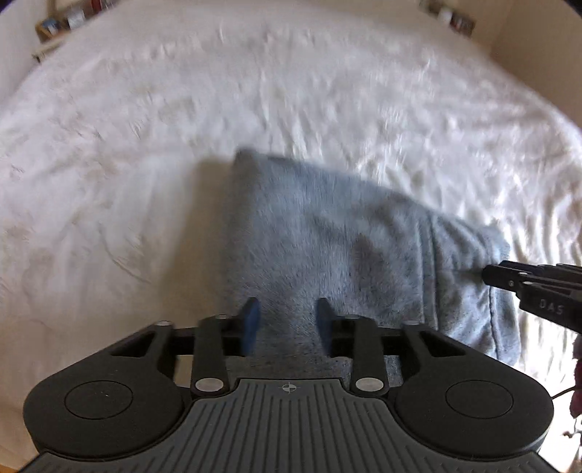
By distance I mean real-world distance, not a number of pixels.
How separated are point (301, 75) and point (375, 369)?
47.0 cm

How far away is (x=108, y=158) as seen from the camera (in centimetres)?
28.3

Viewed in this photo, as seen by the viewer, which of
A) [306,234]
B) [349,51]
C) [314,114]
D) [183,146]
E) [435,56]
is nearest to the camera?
[306,234]

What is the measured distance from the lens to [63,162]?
0.897ft

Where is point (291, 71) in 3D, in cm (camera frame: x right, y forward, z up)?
(0.4, 40.8, 30.3)

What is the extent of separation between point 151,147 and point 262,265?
0.238 meters

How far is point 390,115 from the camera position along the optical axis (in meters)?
0.378

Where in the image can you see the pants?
[349, 247]

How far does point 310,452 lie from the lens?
4.1 cm

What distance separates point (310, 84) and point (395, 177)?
0.730 ft

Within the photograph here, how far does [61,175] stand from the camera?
263mm

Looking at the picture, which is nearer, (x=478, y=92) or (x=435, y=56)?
(x=478, y=92)

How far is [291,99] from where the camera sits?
0.365 metres

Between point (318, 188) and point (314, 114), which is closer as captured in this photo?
point (318, 188)

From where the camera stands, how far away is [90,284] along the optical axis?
0.213 meters

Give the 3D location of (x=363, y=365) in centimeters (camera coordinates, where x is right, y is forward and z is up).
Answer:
(2.1, 6.9, -3.4)

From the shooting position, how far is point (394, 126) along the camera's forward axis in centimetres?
36.3

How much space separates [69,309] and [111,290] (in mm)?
56
